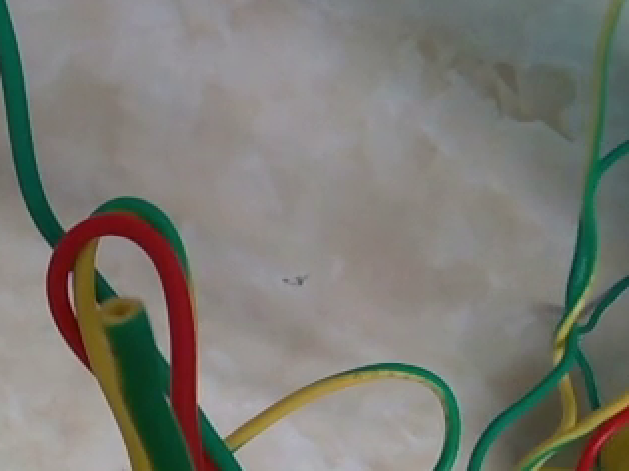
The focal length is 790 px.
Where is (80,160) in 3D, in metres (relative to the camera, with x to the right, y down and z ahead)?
(-0.075, -0.024, 0.244)

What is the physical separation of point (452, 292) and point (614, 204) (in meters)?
0.087

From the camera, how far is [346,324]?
0.287 metres

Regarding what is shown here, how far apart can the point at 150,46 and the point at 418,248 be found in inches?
4.83

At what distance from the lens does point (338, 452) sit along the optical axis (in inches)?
11.24

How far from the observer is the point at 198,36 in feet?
0.861

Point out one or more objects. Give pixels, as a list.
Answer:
- cables [142, 348]

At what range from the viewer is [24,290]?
0.772 feet

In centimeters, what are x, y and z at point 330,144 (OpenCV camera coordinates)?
(0.5, -3.2, 28.5)

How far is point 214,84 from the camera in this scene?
0.870 ft

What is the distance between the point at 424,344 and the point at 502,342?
35mm

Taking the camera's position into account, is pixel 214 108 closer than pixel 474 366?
Yes

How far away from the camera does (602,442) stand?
1.086ft

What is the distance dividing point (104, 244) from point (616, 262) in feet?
0.701

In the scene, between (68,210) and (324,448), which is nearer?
(68,210)

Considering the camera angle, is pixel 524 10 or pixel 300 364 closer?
pixel 300 364

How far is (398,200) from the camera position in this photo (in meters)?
0.298

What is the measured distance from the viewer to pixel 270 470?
10.75 inches
